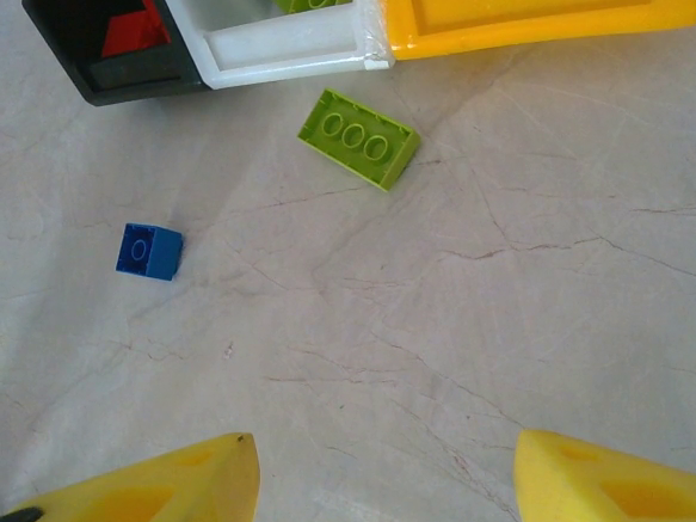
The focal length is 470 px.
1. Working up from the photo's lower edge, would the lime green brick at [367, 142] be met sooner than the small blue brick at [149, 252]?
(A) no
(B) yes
A
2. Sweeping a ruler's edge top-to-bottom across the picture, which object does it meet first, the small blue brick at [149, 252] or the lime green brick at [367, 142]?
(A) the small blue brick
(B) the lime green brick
B
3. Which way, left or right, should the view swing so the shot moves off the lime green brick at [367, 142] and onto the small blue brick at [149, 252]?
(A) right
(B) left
B
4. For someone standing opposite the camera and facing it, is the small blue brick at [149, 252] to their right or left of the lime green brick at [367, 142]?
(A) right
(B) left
A
